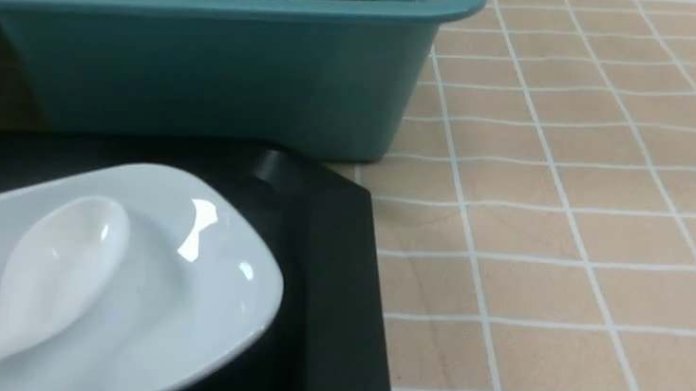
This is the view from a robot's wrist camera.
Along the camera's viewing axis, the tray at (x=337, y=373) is 27 centimetres out.
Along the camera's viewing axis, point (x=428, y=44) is 37 centimetres out.
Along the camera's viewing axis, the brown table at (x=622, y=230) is 39 centimetres out.
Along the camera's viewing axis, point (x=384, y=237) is 38 centimetres out.
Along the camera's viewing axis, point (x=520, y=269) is 36 centimetres out.
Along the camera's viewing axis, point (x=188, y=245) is 32 centimetres out.
